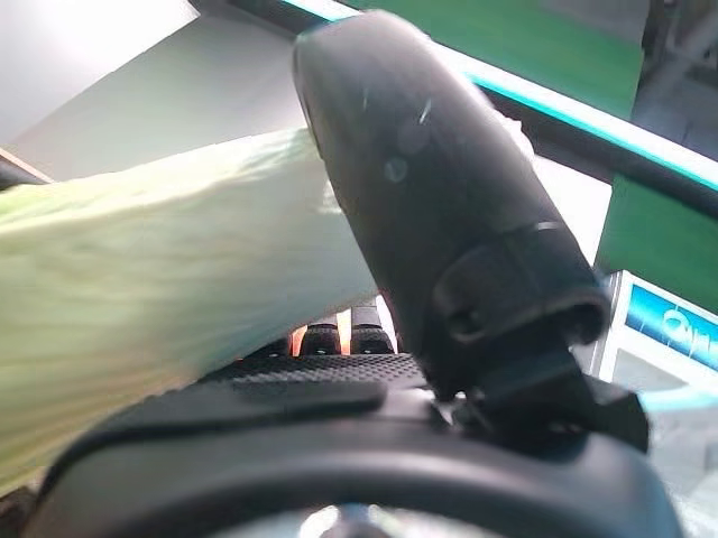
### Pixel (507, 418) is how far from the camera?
0.054 metres

